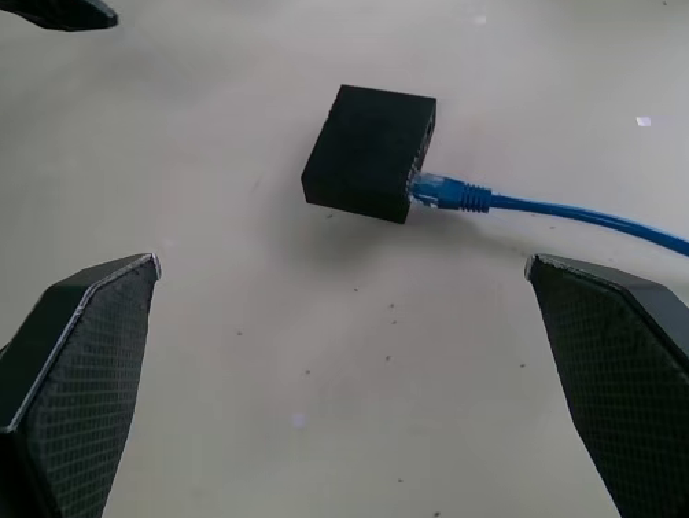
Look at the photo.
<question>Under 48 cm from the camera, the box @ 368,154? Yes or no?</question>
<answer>Yes.</answer>
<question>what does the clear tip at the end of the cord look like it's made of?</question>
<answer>it looks like clear plastic.</answer>
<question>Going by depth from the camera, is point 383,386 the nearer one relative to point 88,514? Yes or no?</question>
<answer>No.</answer>
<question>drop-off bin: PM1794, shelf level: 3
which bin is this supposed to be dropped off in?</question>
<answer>it should go in bin PM1794.</answer>
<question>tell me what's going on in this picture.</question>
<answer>a small black box with a blue cable plugged into it sits on a pale, shiny surface dotted with little dark specks. two dark gripper fingers with textured inner faces come in from the left and right, and part of another dark object shows in the top left corner.</answer>
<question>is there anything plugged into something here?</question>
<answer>yes, a blue cable is plugged into the side of a black box.</answer>
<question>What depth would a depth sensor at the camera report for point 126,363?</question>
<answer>8.2 cm.</answer>
